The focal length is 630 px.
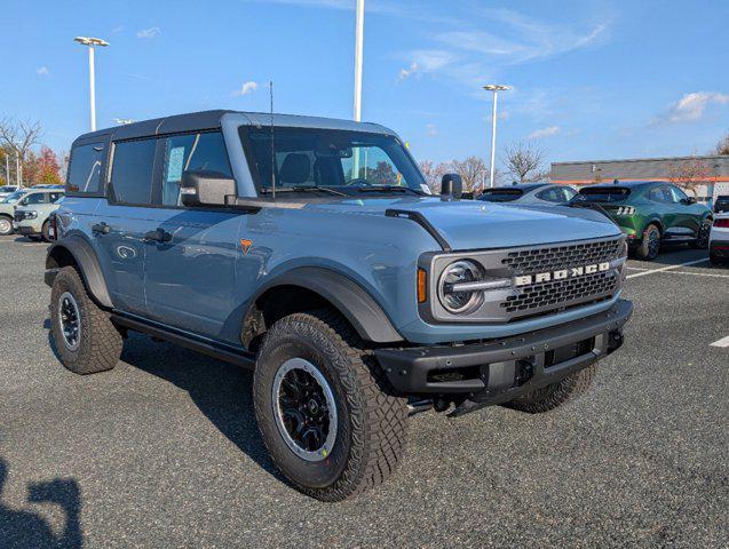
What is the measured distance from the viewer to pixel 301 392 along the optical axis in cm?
320

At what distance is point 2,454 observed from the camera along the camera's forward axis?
3.65 meters

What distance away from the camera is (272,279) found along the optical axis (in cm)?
328

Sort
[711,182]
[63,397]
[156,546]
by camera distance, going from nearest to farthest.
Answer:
1. [156,546]
2. [63,397]
3. [711,182]

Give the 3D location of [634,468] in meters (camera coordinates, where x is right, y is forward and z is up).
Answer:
(1.48, 3.47, -1.06)

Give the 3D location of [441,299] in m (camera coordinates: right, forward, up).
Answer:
(0.33, 2.75, -0.11)

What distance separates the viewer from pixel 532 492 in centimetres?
320

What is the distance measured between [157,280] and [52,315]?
1858 millimetres

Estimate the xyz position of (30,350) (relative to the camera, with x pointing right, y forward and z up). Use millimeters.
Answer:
(-3180, 6027, -724)

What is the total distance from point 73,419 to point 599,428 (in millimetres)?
3448

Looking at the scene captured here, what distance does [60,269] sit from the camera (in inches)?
212

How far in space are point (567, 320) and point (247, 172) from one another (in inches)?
77.8

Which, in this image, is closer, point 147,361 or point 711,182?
point 147,361

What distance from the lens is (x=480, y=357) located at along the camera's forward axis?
9.02 ft

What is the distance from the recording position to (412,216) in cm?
287

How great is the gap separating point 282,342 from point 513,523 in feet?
4.54

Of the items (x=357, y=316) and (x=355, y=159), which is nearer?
(x=357, y=316)

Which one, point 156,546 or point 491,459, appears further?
point 491,459

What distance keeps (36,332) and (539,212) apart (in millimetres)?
5658

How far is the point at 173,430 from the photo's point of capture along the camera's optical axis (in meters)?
4.02

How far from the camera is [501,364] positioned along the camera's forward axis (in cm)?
282

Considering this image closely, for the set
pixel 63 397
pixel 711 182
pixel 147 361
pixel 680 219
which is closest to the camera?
pixel 63 397

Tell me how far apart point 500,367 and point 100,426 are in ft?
8.88
